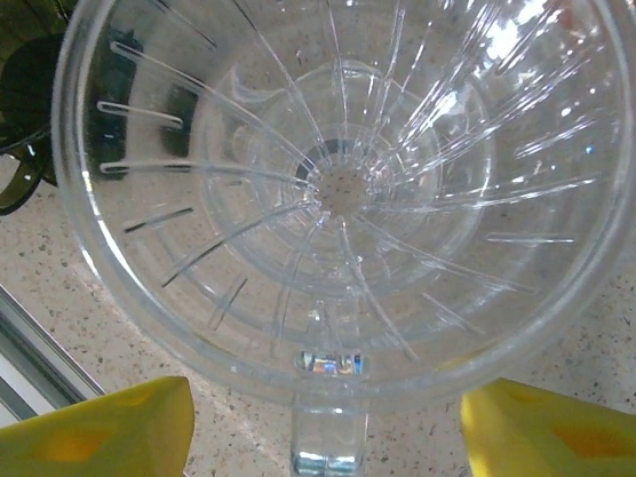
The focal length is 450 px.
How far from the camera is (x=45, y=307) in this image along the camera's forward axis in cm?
25.3

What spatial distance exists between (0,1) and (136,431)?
24.1 centimetres

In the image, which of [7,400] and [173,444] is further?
[7,400]

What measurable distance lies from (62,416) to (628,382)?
26.5cm

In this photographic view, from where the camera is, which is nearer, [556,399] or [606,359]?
[556,399]

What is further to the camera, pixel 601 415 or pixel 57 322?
pixel 57 322

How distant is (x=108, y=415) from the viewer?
0.242 feet

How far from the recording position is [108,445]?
0.07 m

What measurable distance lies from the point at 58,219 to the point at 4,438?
0.723 ft

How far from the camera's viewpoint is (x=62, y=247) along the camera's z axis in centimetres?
25.6

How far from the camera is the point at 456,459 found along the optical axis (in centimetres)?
23.4

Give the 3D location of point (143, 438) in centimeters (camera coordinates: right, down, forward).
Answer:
(-2.8, 3.2, 7.1)

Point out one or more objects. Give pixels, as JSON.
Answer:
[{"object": "clear ribbed plastic dripper", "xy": [341, 182]}]

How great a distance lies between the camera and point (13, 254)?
0.26m

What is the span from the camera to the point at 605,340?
237 mm

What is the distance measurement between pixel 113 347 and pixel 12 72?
158 millimetres

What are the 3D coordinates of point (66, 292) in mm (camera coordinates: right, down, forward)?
(-142, 30, 253)

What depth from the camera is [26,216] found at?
0.26 m
